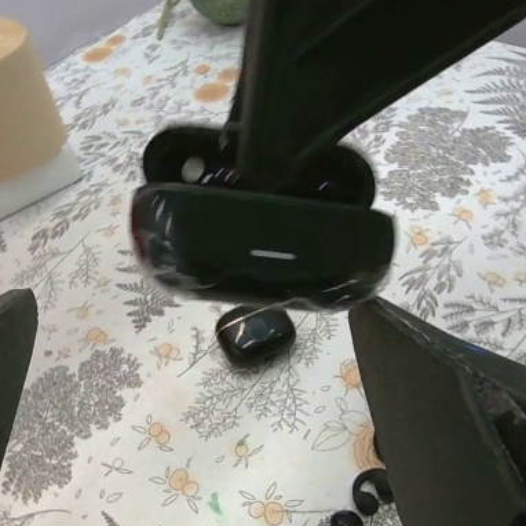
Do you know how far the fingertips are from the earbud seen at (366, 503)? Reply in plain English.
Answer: Straight-line range from the fingertips to the earbud seen at (366, 503): 22.3cm.
